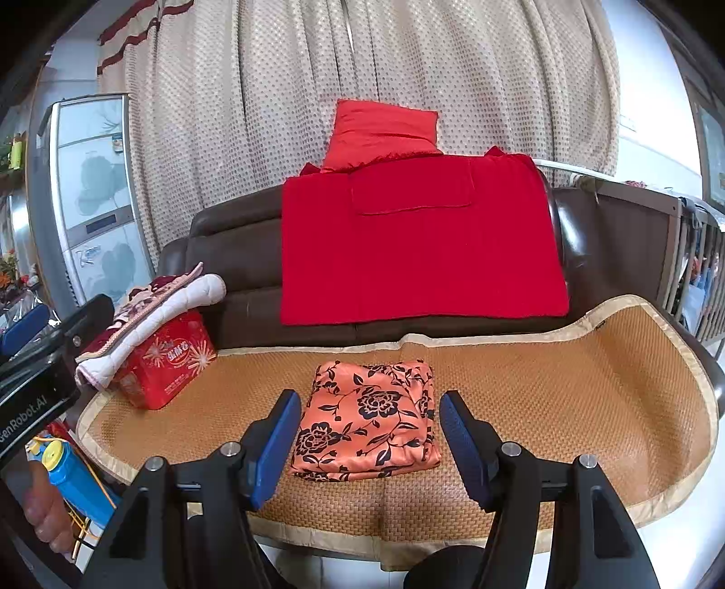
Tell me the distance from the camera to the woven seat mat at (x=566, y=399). 42.8 centimeters
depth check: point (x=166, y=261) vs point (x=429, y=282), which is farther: point (x=166, y=261)
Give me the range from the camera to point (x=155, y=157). 95.1 centimeters
